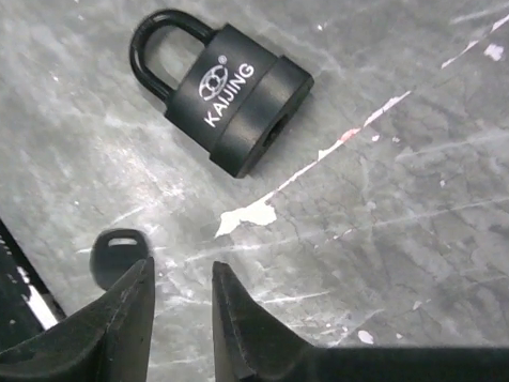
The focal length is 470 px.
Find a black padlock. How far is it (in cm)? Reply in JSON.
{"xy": [236, 97], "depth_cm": 20.7}
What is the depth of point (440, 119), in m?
0.21
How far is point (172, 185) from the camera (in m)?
0.25
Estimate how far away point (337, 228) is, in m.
0.23
